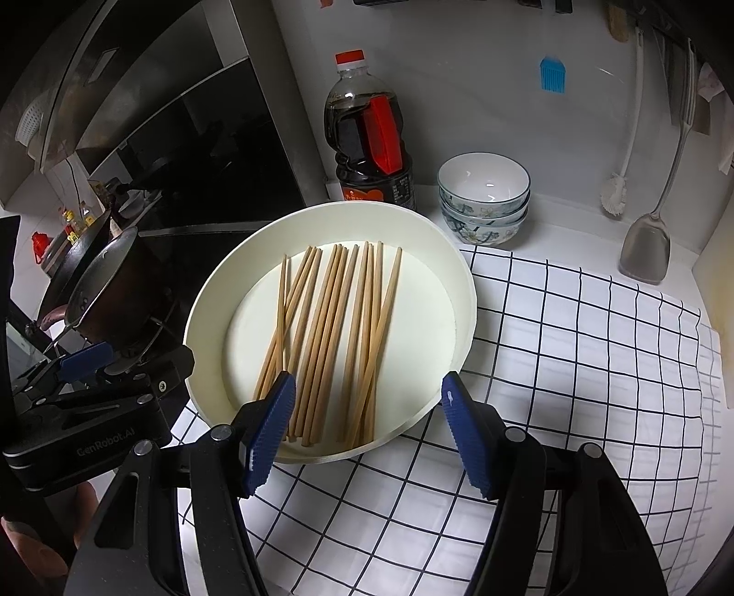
> Check which of pixel (459, 128) and pixel (253, 444) is farther from the camera.
Pixel (459, 128).
> Answer this for the image: pixel (439, 151) closer to the camera than pixel (592, 272)? Return a boolean.
False
> Find the distance between pixel (250, 439) and the camera. Measure in centimetres.
7.6 centimeters.
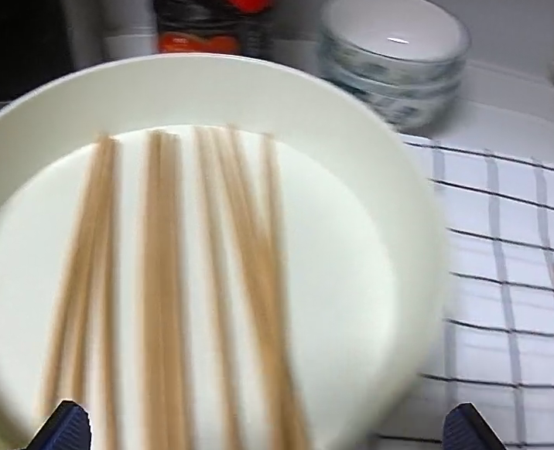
> Check which of pixel (79, 374) and pixel (290, 185) is farther from the camera.
Pixel (290, 185).
> Answer this for the image: pixel (391, 417) closer to the camera than pixel (100, 32)? Return a boolean.
True
> Find the distance between pixel (264, 418) and the camera. Measure in centimetres.
21.2 centimeters.
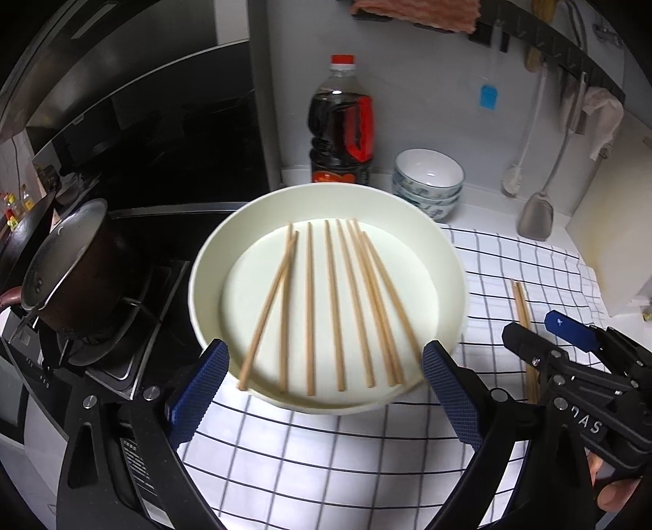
> Check which of pixel (387, 372) and pixel (463, 129) is farther from the camera.
Pixel (463, 129).
> Answer this for the image: pixel (284, 458) closer to the camera than pixel (297, 260)? Return a boolean.
True
> Find the distance between pixel (154, 297) and the camera. Measure in centimetres.
30.8 centimeters.
